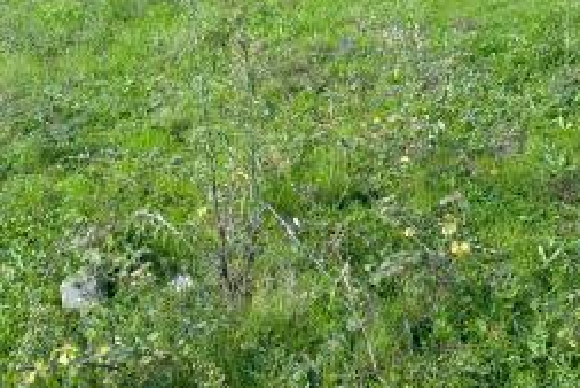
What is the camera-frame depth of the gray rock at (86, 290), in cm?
382.2
